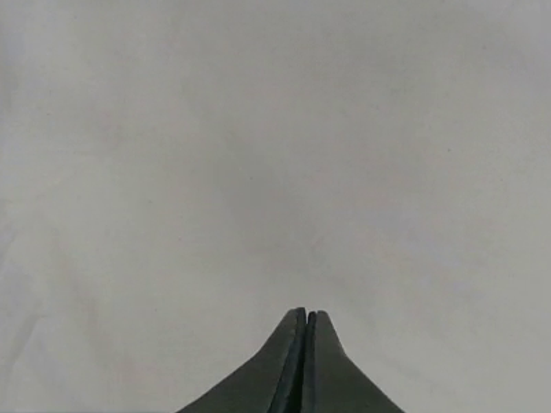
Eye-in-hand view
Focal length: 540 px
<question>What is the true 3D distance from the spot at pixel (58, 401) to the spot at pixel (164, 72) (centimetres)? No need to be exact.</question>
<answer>19 centimetres</answer>
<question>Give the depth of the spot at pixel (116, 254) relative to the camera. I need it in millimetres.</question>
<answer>272 millimetres</answer>
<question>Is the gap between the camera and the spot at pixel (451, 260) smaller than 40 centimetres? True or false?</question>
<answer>true</answer>
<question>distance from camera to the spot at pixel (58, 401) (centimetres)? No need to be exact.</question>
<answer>31 centimetres</answer>
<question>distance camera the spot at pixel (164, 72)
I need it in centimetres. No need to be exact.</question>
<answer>24 centimetres</answer>
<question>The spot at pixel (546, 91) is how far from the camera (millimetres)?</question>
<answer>236 millimetres</answer>
